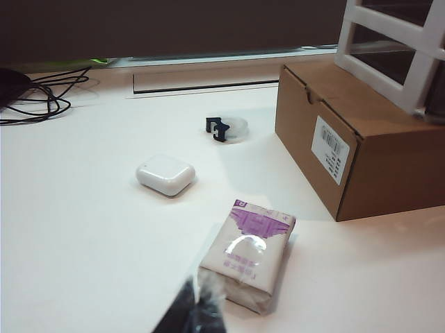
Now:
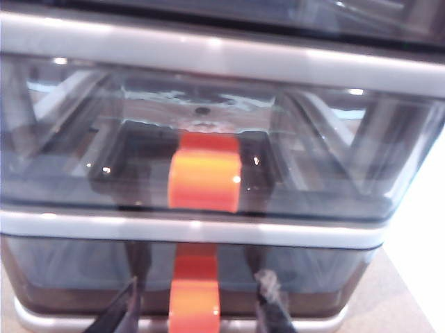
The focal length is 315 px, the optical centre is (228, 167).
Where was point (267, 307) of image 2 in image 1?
on the gripper
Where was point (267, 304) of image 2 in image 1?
on the gripper
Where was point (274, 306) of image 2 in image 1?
on the gripper
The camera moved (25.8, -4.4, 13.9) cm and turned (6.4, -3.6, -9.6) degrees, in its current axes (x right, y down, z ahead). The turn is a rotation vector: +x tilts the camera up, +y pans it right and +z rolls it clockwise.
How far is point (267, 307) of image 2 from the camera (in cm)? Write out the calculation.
Match in image 1: it moves with the camera, so can't triangulate
Depth by eye ~ 8.4 cm
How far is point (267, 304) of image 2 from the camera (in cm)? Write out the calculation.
Match in image 1: it moves with the camera, so can't triangulate
Depth by eye ~ 8.6 cm
